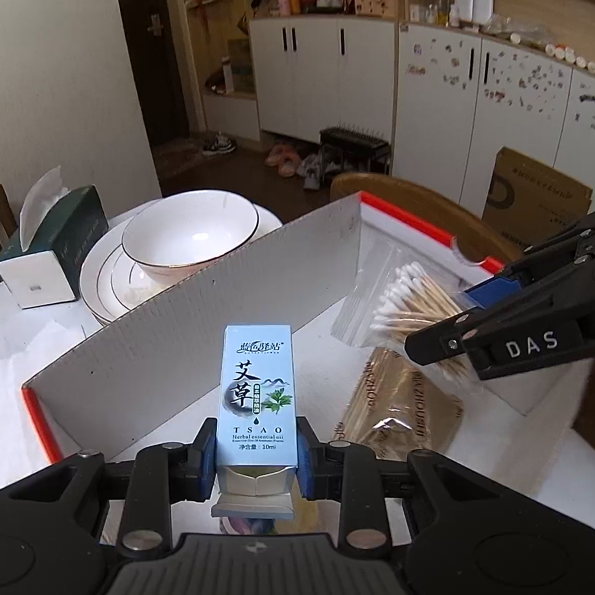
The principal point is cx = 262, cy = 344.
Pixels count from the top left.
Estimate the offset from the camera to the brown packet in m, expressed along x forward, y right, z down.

(0.216, 0.086, 0.047)

